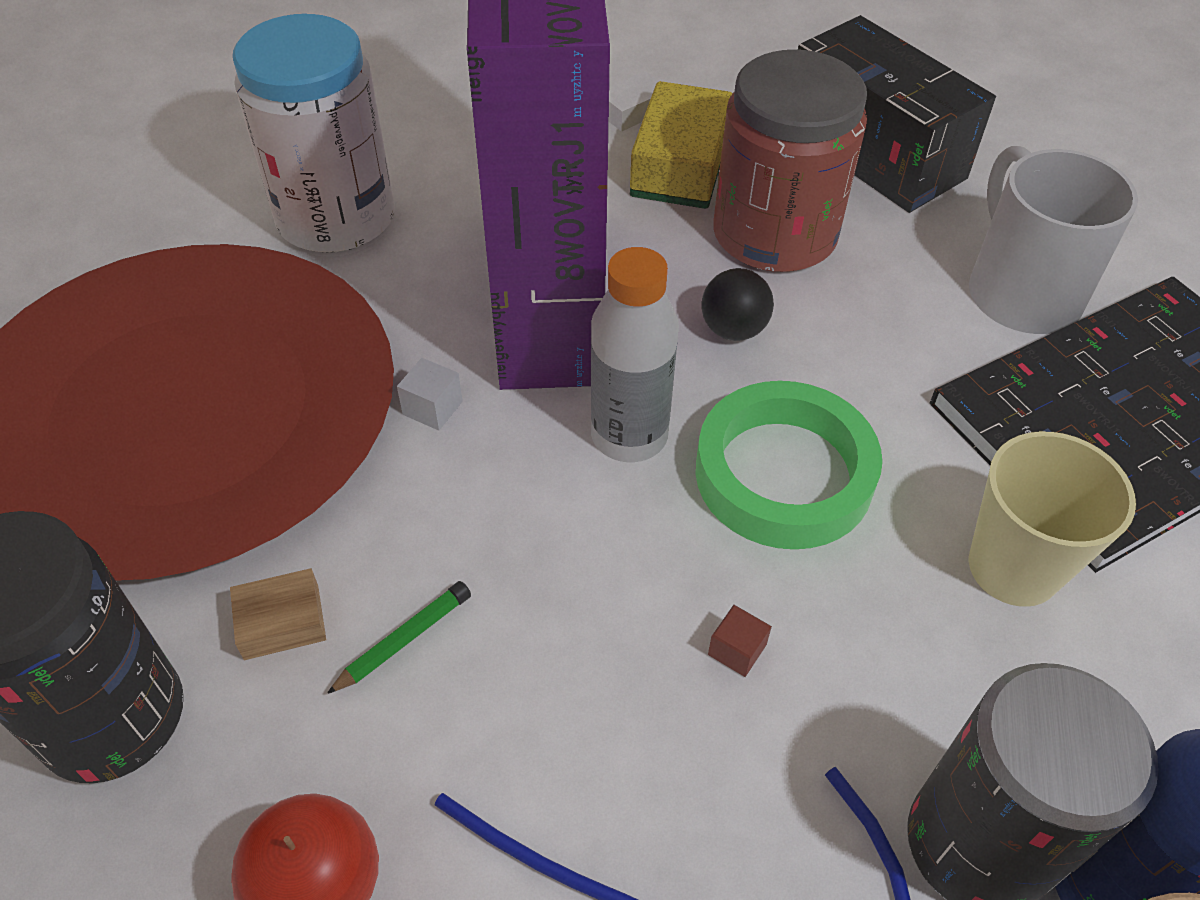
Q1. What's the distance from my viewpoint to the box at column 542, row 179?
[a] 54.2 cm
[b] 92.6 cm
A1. a

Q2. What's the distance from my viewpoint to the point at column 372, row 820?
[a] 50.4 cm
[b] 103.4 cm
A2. a

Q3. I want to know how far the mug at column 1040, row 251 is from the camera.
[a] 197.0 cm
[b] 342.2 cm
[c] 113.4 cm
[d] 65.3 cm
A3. d

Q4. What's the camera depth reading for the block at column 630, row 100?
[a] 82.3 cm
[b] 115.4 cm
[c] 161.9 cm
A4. a

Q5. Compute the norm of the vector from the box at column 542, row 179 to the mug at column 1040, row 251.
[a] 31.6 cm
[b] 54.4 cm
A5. a

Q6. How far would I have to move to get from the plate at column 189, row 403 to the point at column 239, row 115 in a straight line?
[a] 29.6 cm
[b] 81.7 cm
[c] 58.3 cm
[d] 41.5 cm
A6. a

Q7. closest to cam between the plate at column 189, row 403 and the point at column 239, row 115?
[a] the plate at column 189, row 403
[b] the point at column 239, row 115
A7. a

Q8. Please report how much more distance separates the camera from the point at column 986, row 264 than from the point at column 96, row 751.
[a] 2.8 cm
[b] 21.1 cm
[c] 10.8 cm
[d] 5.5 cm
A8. b

